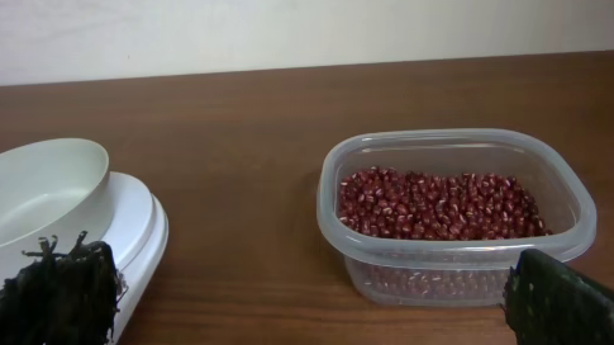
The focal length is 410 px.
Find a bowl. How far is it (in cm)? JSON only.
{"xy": [410, 273], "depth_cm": 23.9}
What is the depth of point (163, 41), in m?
0.62
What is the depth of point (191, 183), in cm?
40.5
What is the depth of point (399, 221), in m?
0.26
